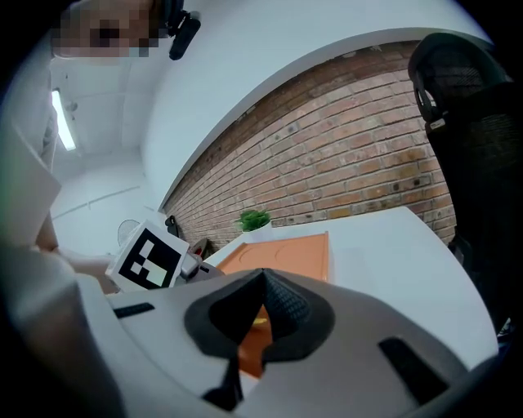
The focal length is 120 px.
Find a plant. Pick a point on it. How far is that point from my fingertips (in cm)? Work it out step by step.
Where the fingertips would meet: pixel (254, 266), depth ≈ 10.7 cm
Plant: pixel (251, 220), depth ≈ 40.3 cm
Forward = object depth - fingertip depth = 40.3 - 10.7 = 29.6 cm
Right of the fingertips ≈ -3.0 cm
Down from the fingertips ≈ -1.6 cm
Straight-line distance = √(forward² + right² + down²) = √(29.6² + (-3.0)² + (-1.6)²) = 29.8 cm
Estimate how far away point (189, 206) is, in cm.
151.8
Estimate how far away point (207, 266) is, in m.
0.177
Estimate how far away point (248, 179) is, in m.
0.823
